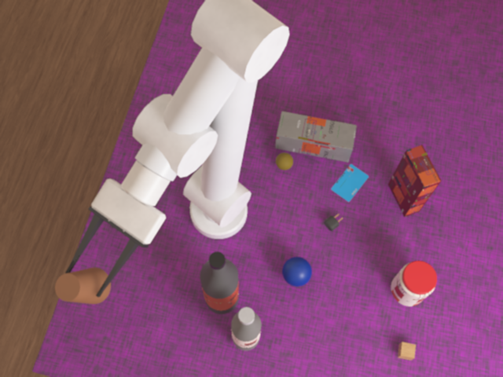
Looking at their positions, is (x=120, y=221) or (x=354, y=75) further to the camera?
(x=354, y=75)

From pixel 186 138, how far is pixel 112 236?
0.517 metres

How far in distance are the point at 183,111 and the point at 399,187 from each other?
2.123 feet

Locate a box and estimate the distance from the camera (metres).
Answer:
(315, 137), 1.540 metres

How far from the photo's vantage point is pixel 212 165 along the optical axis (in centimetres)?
126.2

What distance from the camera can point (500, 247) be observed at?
151.7 centimetres

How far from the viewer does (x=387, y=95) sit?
65.73 inches

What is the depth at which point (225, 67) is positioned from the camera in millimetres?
987

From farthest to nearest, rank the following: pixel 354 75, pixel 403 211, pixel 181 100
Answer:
pixel 354 75 → pixel 403 211 → pixel 181 100

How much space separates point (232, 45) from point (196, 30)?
6.8 cm

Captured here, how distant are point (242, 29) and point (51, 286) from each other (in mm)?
1595

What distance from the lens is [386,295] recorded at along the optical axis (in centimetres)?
146.8

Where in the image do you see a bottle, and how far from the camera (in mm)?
(246, 329), 1260 mm

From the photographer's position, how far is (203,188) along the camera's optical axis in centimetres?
137.2

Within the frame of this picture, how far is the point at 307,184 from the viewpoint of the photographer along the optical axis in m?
1.571

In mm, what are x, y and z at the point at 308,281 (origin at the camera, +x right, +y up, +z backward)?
(127, -207, -1448)

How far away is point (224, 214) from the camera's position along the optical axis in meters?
1.374

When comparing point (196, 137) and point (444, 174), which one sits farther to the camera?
point (444, 174)

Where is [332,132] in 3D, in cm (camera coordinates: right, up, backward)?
(19.1, 13.4, -154.6)
